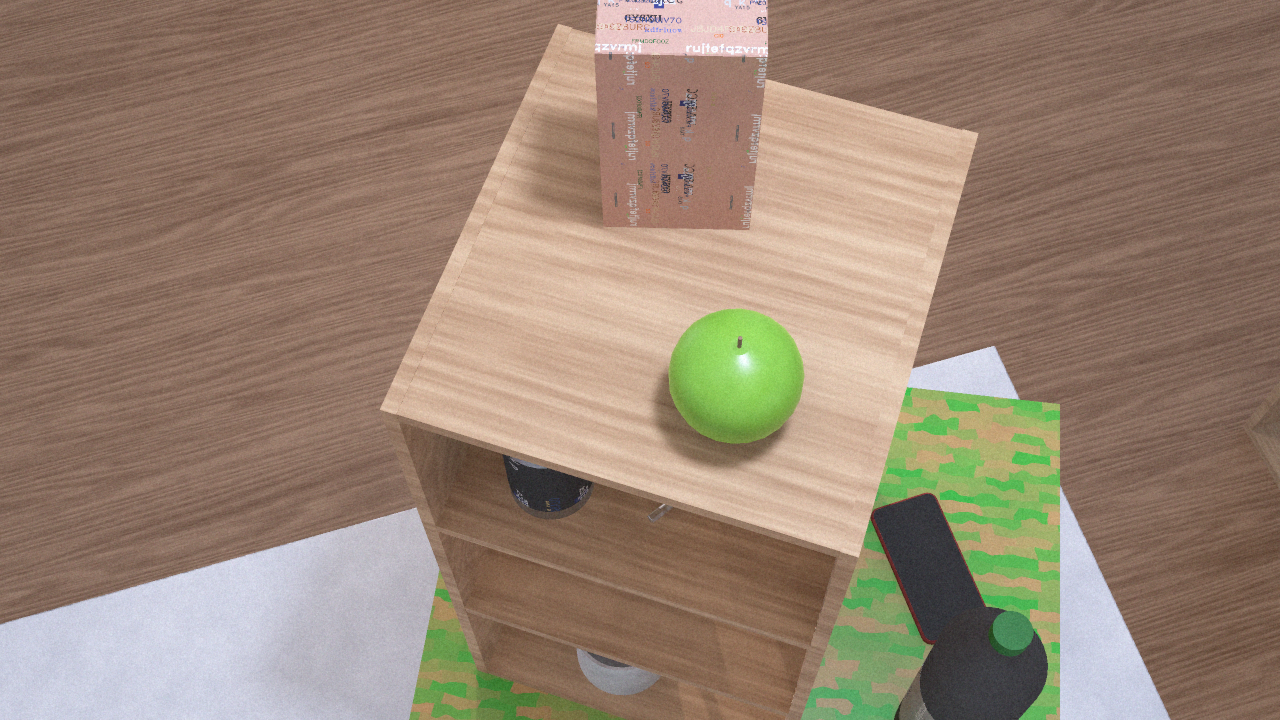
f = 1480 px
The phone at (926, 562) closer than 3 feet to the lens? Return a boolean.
false
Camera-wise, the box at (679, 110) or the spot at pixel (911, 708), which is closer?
the box at (679, 110)
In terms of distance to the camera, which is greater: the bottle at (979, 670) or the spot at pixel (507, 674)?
the spot at pixel (507, 674)
